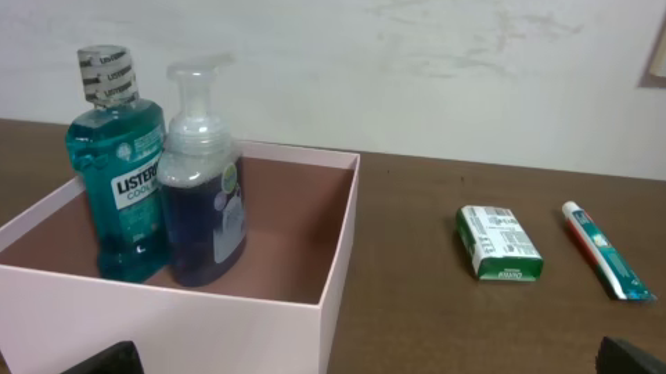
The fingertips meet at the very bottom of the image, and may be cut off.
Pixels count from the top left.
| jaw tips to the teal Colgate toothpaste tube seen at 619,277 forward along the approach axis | 26.2 centimeters |
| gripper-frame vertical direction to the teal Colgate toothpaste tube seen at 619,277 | down |
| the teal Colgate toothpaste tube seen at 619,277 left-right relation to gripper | right |
